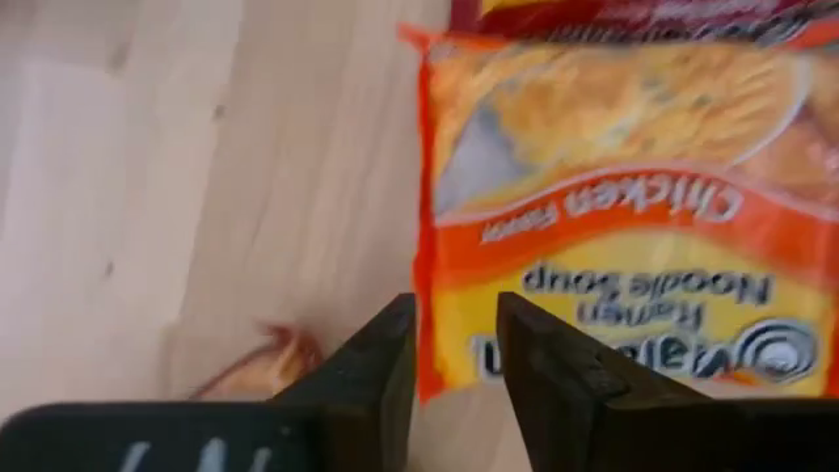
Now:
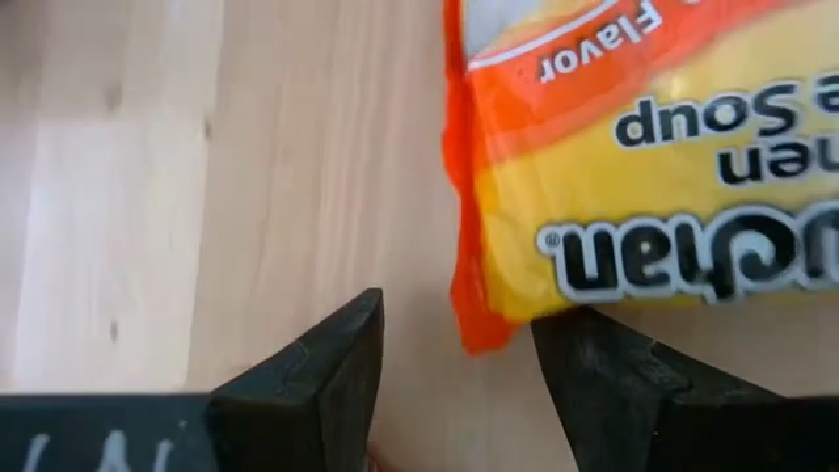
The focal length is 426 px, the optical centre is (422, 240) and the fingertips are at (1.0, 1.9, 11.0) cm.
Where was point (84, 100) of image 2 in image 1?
[86, 50]
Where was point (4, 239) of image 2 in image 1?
out of view
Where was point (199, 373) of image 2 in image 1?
[193, 316]
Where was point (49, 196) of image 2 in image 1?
[42, 136]
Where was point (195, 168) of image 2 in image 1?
[204, 142]
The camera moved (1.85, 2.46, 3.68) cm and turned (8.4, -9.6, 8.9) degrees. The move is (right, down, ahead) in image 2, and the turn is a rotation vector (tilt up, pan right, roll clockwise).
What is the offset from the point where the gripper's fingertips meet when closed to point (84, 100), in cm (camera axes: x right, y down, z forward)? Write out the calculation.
Match in image 1: (86, 50)
Lens distortion: small
Without the rotation = (86, 50) rotated by (-8.4, 9.6, -8.9) degrees = (183, 177)
Disparity in x = 183 - 84 = 99 px
Pixels from centre = 183 - 422 = -239 px
Depth = (focal length · move right - pixels from centre · move ahead) / disparity = (426 · 1.85 - (-239) · 3.68) / 99 = (788.1 - (-879.52)) / 99 = 1667.62 / 99 = 16.8 cm
Right of the camera ≈ -13.5 cm
Down from the camera ≈ -5.6 cm
Offset = (right, down, depth) - fingertips = (-13.5, -5.6, 16.8) - (1.0, 1.9, 11.0) = (-14.5, -7.5, 5.8) cm
Between the fingers? no
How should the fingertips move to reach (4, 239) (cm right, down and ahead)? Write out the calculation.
Match in image 1: out of view, so can't triangulate
Depth ≈ 17.7 cm
Right of the camera ≈ -17.6 cm
Down from the camera ≈ 0.0 cm
Offset = (right, down, depth) - fingertips = (-17.6, 0.0, 17.7) - (1.0, 1.9, 11.0) = (-18.6, -1.9, 6.7) cm
Between the fingers? no
